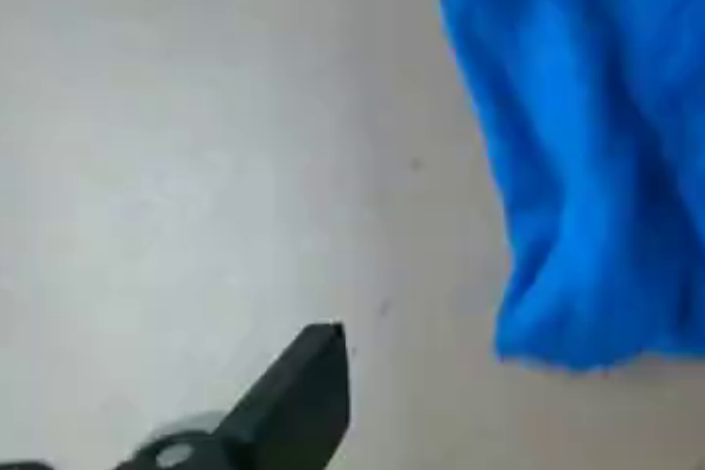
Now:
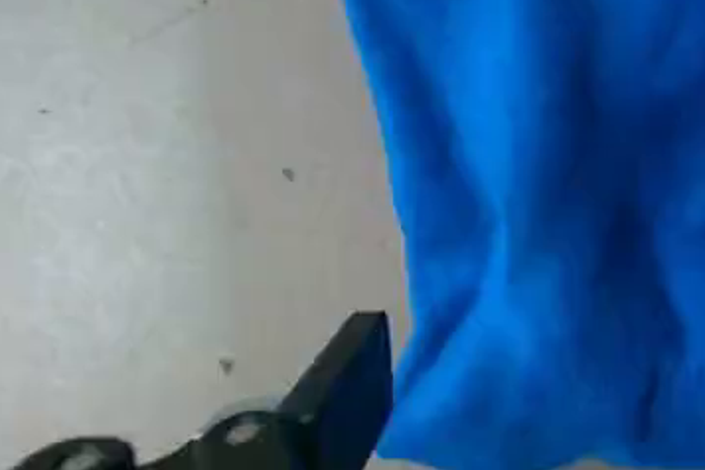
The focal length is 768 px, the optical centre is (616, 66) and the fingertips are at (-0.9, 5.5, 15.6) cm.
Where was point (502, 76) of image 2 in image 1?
[562, 80]
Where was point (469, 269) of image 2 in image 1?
[548, 220]
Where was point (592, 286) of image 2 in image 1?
[639, 224]
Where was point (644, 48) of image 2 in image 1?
[658, 52]
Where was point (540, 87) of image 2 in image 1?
[590, 87]
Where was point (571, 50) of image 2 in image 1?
[607, 58]
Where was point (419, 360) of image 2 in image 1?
[519, 287]
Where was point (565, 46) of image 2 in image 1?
[603, 55]
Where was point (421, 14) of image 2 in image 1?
[504, 43]
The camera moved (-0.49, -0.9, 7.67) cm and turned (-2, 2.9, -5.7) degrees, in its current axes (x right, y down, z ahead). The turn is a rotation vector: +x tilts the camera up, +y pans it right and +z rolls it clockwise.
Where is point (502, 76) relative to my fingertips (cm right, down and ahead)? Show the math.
Match in image 1: (562, 80)
Lens distortion: small
Corrected for the turn = (562, 80) rotated by (2, -2.9, 5.7) degrees = (523, 46)
Parallax in y = 46 - 76 = -30 px
Pixels from centre = 46 - 66 = -20 px
Depth = (focal length × move down - pixels from centre × move ahead) / parallax = (768 × (-0.9) - (-20) × 7.67) / (-30) = (-691.2 - (-153.4)) / (-30) = -537.8 / (-30) = 17.9 cm
Right of the camera = (x - centre x) × depth / focal length = (502 - 616) × 17.9 / 768 = -2.7 cm
Down from the camera = (y - centre y) × depth / focal length = (76 - 66) × 17.9 / 768 = 0.2 cm
Offset = (right, down, depth) - fingertips = (-2.7, 0.2, 17.9) - (-0.9, 5.5, 15.6) = (-1.8, -5.3, 2.3) cm
Between the fingers? no
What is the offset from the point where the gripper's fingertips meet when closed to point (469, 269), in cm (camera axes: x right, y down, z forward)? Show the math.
Match in image 1: (548, 220)
Lens distortion: small
Corrected for the turn = (548, 220) rotated by (2, -2.9, 5.7) degrees = (496, 184)
Parallax in y = 184 - 269 = -85 px
Pixels from centre = 184 - 66 = 118 px
Depth = (focal length × move down - pixels from centre × move ahead) / parallax = (768 × (-0.9) - 118 × 7.67) / (-85) = (-691.2 - 905.06) / (-85) = -1596.26 / (-85) = 18.8 cm
Right of the camera = (x - centre x) × depth / focal length = (469 - 616) × 18.8 / 768 = -3.6 cm
Down from the camera = (y - centre y) × depth / focal length = (269 - 66) × 18.8 / 768 = 5.0 cm
Offset = (right, down, depth) - fingertips = (-3.6, 5.0, 18.8) - (-0.9, 5.5, 15.6) = (-2.7, -0.5, 3.2) cm
Between the fingers? no
